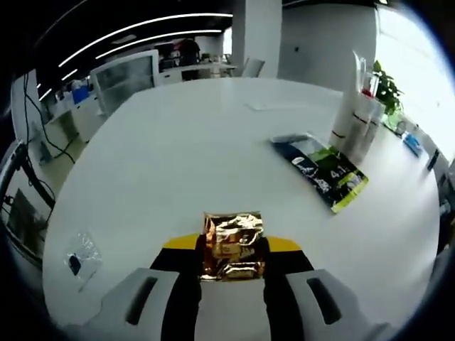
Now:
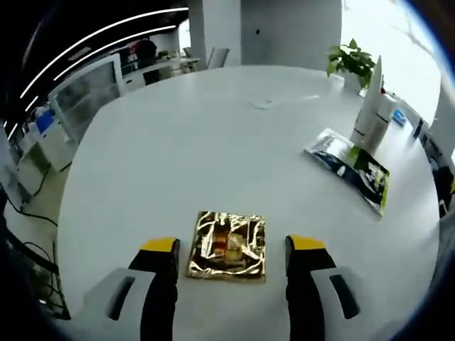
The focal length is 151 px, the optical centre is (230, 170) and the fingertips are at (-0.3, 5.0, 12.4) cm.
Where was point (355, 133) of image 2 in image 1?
[333, 136]
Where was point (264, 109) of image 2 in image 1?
[257, 111]
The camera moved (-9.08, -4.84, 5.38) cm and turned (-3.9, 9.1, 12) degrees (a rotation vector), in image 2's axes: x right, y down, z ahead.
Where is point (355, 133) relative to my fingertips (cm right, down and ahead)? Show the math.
Match in image 1: (333, 136)
Lens distortion: too large to triangulate
Estimated depth ≈ 18.9 cm
Right of the camera ≈ 21.8 cm
Down from the camera ≈ -6.4 cm
From the fingertips = (right, down, depth) - fingertips = (21.8, -6.4, 18.9) - (-0.3, 5.0, 12.4) = (22.1, -11.4, 6.5) cm
Between the fingers? no
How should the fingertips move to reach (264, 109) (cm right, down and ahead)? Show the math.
Match in image 1: (257, 111)
Lens distortion: small
Without the rotation = (257, 111) rotated by (3.9, -9.1, -12) degrees = (219, 98)
Parallax in x = 219 - 264 = -45 px
Pixels from centre = 219 - 230 = -11 px
Depth = (focal length · move right - pixels from centre · move ahead) / parallax = (151 · (-9.08) - (-11) · 5.38) / (-45) = (-1371.08 - (-59.18)) / (-45) = -1311.9 / (-45) = 29.2 cm
Right of the camera ≈ 7.0 cm
Down from the camera ≈ -12.6 cm
From the fingertips = (right, down, depth) - fingertips = (7.0, -12.6, 29.2) - (-0.3, 5.0, 12.4) = (7.3, -17.6, 16.8) cm
Between the fingers? no
